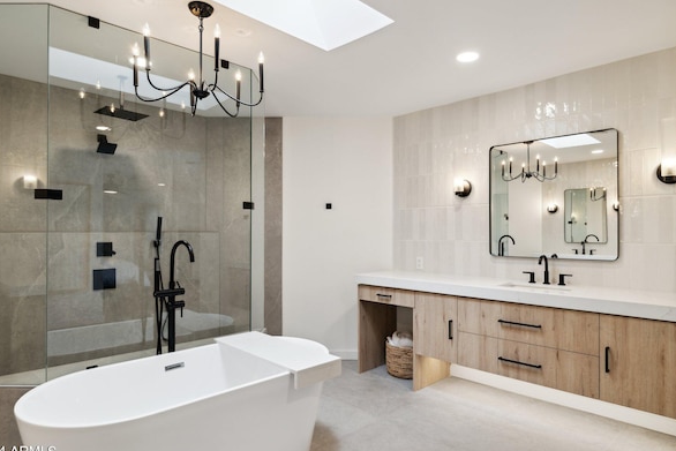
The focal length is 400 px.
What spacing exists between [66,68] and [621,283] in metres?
3.77

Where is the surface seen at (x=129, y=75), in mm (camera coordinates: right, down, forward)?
(-1264, -911, 2433)

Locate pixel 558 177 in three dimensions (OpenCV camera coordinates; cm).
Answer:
(170, -37, 304)

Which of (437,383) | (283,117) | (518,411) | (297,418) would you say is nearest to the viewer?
(297,418)

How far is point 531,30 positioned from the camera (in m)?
2.34

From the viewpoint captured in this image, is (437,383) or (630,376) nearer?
(630,376)

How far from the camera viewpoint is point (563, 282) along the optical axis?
2.96m

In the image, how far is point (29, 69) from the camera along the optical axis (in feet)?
9.00

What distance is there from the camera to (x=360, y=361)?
12.1ft

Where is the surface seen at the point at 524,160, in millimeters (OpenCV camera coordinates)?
(1520, -526, 3222)

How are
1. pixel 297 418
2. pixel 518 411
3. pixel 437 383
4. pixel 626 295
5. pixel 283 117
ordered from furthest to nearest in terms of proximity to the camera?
pixel 283 117 → pixel 437 383 → pixel 518 411 → pixel 626 295 → pixel 297 418

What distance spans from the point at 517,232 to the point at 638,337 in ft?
4.02

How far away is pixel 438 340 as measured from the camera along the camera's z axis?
312cm

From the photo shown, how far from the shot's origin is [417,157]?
3989 millimetres

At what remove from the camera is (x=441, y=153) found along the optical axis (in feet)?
12.4

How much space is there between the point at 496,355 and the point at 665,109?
6.50 ft

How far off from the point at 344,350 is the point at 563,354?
7.20 ft

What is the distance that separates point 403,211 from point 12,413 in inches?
130

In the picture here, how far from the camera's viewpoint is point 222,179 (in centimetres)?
291

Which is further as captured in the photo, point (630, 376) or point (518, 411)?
point (518, 411)

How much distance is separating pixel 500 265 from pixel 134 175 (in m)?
2.88

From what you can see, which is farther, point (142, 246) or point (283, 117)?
point (283, 117)

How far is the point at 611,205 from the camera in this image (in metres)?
2.78
